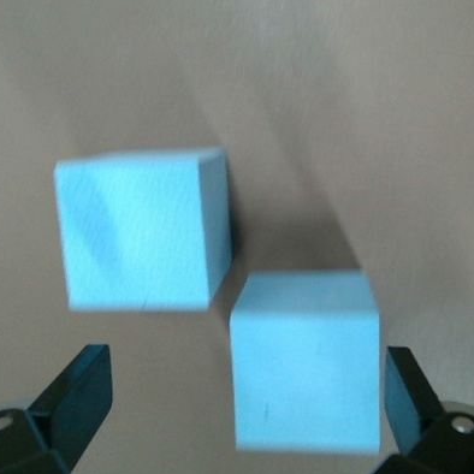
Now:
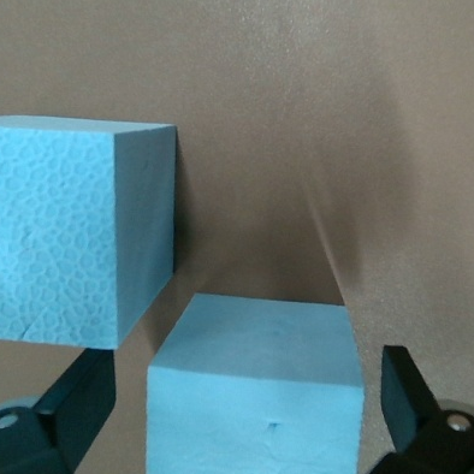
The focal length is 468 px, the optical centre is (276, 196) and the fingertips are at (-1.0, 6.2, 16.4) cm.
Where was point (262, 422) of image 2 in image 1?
[311, 349]
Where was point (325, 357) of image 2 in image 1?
[350, 303]
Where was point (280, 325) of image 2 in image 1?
[316, 287]
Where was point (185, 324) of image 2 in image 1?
[248, 292]
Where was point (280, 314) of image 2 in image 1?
[315, 280]
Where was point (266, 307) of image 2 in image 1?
[304, 276]
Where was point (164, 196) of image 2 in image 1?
[222, 203]
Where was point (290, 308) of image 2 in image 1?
[322, 275]
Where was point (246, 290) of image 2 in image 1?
[287, 267]
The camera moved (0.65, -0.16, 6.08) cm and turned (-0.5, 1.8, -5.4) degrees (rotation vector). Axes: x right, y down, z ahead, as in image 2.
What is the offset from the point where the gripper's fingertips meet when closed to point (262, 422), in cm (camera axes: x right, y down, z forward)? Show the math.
In image 1: (311, 349)
Lens distortion: small
Corrected for the turn = (311, 349) rotated by (0.5, -1.8, 5.4) degrees = (282, 346)
Disparity in y = 346 - 422 = -76 px
Pixels from centre = 346 - 196 = 150 px
Depth = (focal length * move down - pixels from centre * move ahead) / disparity = (468 * (-0.16) - 150 * 6.08) / (-76) = (-74.88 - 912) / (-76) = -986.88 / (-76) = 13.0 cm
Right of the camera = (x - centre x) * depth / focal length = (262 - 276) * 13.0 / 468 = -0.4 cm
Down from the camera = (y - centre y) * depth / focal length = (422 - 196) * 13.0 / 468 = 6.3 cm
From the fingertips = (right, down, depth) - fingertips = (-0.4, 6.3, 13.0) - (-1.0, 6.2, 16.4) = (0.6, 0.1, -3.4) cm
Would the fingertips close on that exact spot? maybe
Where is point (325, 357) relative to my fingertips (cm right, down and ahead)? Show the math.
In image 1: (350, 303)
Lens distortion: small
Corrected for the turn = (350, 303) rotated by (0.5, -1.8, 5.4) degrees = (325, 304)
Disparity in y = 304 - 357 = -53 px
Pixels from centre = 304 - 196 = 108 px
Depth = (focal length * move down - pixels from centre * move ahead) / disparity = (468 * (-0.16) - 108 * 6.08) / (-53) = (-74.88 - 656.64) / (-53) = -731.52 / (-53) = 13.8 cm
Right of the camera = (x - centre x) * depth / focal length = (325 - 276) * 13.8 / 468 = 1.4 cm
Down from the camera = (y - centre y) * depth / focal length = (357 - 196) * 13.8 / 468 = 4.7 cm
From the fingertips = (right, down, depth) - fingertips = (1.4, 4.7, 13.8) - (-1.0, 6.2, 16.4) = (2.4, -1.5, -2.6) cm
Would the fingertips close on that exact spot? maybe
